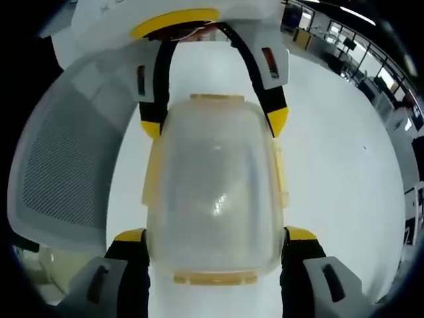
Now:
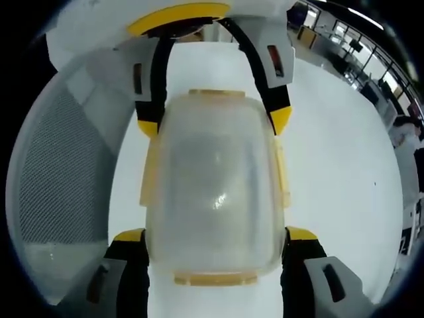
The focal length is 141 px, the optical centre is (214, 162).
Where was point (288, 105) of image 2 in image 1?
on the gripper
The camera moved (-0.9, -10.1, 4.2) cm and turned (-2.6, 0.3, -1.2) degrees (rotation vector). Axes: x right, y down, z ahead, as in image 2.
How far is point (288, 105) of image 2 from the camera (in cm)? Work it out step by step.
Match in image 1: it moves with the camera, so can't triangulate
Estimated depth ≈ 9.8 cm
